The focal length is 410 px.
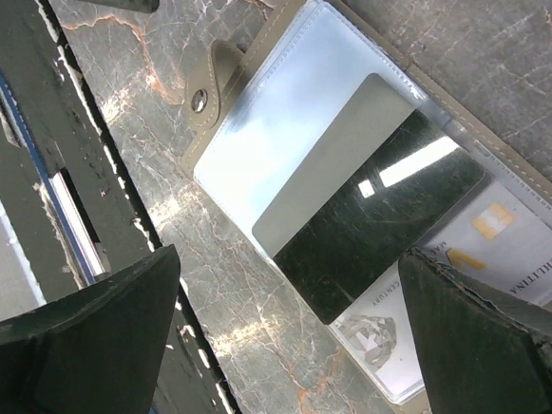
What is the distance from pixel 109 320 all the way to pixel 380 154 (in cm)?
10.2

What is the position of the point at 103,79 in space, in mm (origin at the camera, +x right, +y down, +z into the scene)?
(-95, -71, 230)

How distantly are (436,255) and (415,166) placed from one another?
0.033 meters

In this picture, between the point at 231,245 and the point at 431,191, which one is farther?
the point at 231,245

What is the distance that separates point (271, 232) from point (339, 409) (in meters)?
0.089

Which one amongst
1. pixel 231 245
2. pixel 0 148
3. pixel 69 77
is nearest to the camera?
pixel 231 245

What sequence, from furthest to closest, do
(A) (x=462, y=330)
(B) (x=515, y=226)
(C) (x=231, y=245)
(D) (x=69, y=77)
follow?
(D) (x=69, y=77) → (C) (x=231, y=245) → (B) (x=515, y=226) → (A) (x=462, y=330)

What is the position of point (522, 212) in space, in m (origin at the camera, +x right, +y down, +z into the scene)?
(0.079, 0.002, 0.128)

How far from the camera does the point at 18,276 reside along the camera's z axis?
0.300 meters

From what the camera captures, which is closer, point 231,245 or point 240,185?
point 240,185

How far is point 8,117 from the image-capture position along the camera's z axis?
10.80 inches

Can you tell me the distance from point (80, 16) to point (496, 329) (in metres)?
0.252

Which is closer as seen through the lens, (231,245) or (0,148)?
(231,245)

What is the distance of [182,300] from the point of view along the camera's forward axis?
22.7 centimetres

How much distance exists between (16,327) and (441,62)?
0.146 meters

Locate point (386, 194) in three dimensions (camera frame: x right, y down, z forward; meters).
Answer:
(0.040, -0.005, 0.147)

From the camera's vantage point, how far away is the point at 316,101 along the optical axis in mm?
158

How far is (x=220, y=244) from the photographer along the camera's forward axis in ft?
0.679

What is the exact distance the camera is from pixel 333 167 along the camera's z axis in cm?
15.7

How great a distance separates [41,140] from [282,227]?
18.5 centimetres

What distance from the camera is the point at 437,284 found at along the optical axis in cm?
10.9

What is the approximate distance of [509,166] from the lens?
0.444 ft

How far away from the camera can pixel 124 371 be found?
102 mm
